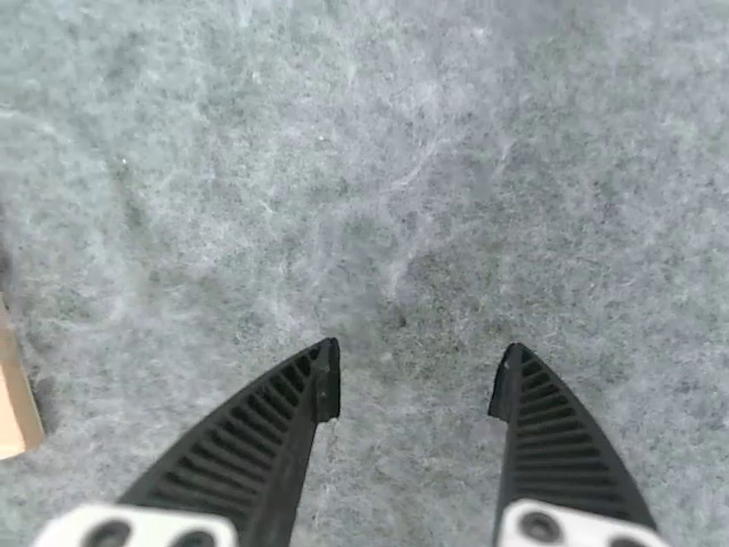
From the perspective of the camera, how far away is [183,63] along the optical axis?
14.9 centimetres

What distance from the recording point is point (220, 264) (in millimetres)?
150

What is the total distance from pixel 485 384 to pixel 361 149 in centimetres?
7.9

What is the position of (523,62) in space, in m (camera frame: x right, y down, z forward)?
(0.048, -0.060, 0.152)

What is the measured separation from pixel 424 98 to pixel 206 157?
66 millimetres

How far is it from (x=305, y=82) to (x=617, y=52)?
3.65 inches

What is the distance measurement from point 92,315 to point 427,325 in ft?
0.318

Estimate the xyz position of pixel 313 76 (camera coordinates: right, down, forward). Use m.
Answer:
(-0.013, -0.055, 0.150)

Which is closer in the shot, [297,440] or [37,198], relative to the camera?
[297,440]

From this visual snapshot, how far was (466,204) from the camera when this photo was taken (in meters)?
0.153

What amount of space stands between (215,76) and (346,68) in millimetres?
38

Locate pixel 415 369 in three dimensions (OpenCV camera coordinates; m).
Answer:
(0.017, 0.030, 0.153)

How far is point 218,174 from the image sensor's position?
150mm

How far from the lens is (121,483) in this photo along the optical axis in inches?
5.92

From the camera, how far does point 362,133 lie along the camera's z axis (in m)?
0.151

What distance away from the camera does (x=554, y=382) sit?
113 millimetres

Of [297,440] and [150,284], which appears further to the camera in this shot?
[150,284]

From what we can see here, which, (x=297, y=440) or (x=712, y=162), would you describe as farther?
(x=712, y=162)

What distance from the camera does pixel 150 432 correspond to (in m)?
0.150

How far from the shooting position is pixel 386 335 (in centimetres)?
15.3

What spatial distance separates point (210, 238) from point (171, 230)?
11mm
